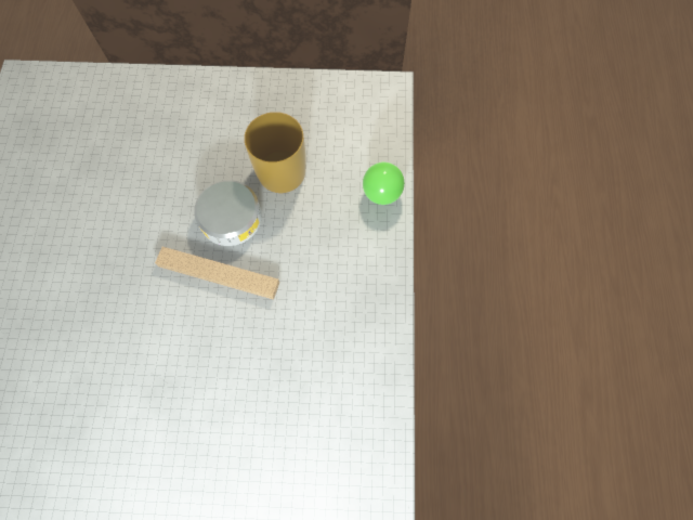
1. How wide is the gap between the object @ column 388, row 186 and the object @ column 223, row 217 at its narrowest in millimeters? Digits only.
141
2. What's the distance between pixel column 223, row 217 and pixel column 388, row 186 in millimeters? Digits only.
218
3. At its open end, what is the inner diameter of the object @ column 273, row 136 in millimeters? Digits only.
73
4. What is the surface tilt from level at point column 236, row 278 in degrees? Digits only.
1
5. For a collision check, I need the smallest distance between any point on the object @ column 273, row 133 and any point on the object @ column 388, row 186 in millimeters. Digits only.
81
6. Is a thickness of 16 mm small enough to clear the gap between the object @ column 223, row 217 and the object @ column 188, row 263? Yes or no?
yes
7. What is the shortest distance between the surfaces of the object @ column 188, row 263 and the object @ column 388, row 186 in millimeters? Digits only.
162
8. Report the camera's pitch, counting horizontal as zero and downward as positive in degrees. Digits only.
69
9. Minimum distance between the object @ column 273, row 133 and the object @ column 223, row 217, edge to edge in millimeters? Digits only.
19
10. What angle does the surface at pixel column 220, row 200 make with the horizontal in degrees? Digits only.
0
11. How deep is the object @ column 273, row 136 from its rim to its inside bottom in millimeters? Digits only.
85
